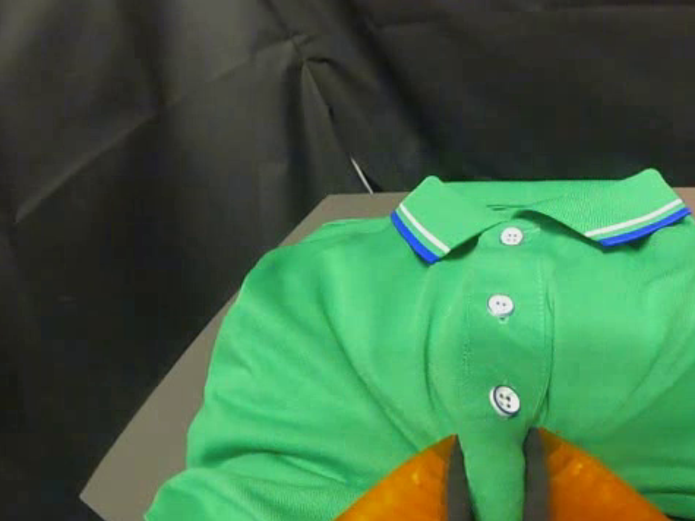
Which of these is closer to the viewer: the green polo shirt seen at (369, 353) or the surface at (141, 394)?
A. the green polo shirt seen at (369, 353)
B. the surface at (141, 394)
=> A
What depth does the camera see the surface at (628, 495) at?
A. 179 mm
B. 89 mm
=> B
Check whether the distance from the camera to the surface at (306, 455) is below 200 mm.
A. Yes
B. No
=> A
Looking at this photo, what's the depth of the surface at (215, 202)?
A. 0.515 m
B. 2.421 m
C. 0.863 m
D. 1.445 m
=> C
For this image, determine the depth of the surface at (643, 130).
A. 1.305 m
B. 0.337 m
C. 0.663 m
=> C
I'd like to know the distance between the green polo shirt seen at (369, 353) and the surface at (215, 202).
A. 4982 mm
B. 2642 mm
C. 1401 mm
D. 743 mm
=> D
